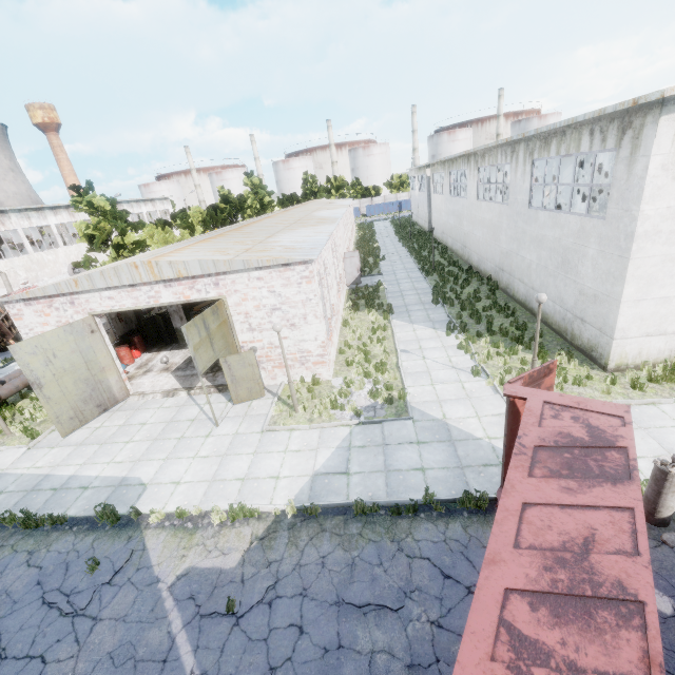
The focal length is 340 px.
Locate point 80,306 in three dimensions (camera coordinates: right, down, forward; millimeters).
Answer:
(-10124, -1227, 13305)

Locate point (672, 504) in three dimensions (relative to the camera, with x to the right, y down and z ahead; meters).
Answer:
(6.50, 3.24, 6.55)

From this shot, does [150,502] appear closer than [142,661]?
No

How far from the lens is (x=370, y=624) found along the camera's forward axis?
602cm

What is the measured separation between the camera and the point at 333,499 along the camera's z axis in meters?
8.56

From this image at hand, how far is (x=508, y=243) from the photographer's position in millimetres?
18656

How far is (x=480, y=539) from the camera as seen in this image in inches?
280

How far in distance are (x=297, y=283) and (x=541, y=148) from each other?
11.9 meters

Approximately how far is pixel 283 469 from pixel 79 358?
376 inches

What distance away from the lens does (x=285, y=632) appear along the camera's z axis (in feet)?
20.0

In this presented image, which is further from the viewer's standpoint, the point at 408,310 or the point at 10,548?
the point at 408,310

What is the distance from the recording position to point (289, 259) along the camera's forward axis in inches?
461

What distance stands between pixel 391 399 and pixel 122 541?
8467mm

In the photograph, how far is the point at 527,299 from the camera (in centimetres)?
1705

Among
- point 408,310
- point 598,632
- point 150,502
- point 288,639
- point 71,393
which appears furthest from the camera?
point 408,310

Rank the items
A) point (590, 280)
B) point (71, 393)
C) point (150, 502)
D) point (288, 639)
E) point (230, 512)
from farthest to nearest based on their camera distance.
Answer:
1. point (71, 393)
2. point (590, 280)
3. point (150, 502)
4. point (230, 512)
5. point (288, 639)

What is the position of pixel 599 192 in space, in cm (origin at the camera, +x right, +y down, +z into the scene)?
(2689, -1488, 3462)

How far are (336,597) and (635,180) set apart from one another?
42.7 feet

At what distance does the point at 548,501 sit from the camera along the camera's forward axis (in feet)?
14.0

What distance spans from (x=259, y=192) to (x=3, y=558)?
58783mm

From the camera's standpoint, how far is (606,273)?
36.4 feet

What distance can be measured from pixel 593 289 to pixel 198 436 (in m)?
14.7

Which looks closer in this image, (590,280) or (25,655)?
(25,655)
